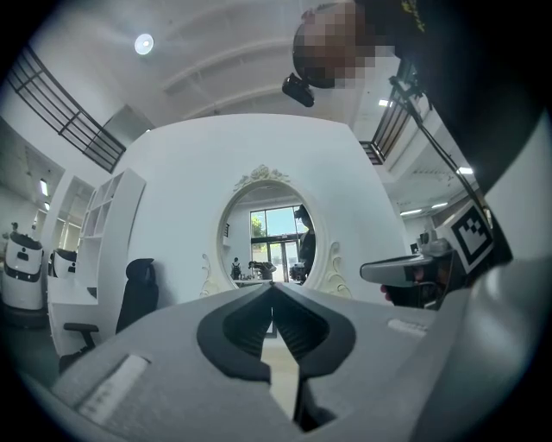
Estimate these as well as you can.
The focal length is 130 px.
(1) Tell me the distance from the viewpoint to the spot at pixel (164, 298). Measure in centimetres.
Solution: 56.4 cm.
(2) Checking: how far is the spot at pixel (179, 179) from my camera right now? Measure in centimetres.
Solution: The camera is 86.4 cm from the spot at pixel (179, 179).
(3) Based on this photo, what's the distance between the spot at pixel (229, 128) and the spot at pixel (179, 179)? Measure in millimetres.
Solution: They're about 618 mm apart.
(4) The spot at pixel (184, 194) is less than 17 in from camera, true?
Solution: No
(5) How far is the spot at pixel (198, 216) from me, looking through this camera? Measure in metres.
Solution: Approximately 0.707 m.
